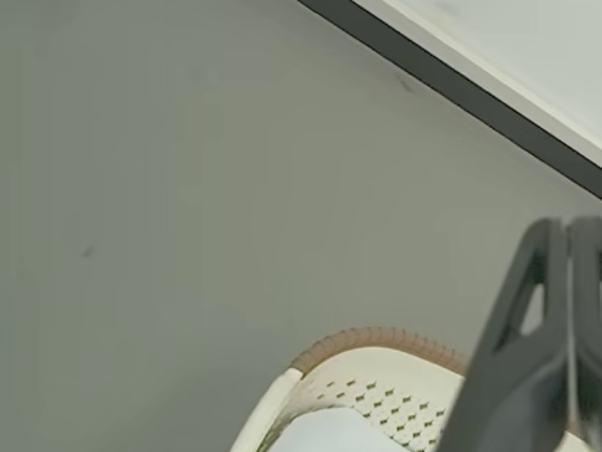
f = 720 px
more distant: the point at column 262, row 305 or the point at column 405, row 202:
The point at column 405, row 202
more distant: the point at column 402, row 236 or the point at column 543, row 155:
The point at column 543, row 155
dist the point at column 262, row 305 to the point at column 146, row 177:
13.8 cm
sensor-to-point at column 37, row 9 distance:
69.2 cm
the point at column 146, row 146 distance from viewpoint:
65.5 cm
sensor-to-point at column 146, row 177 distance:
64.0 cm
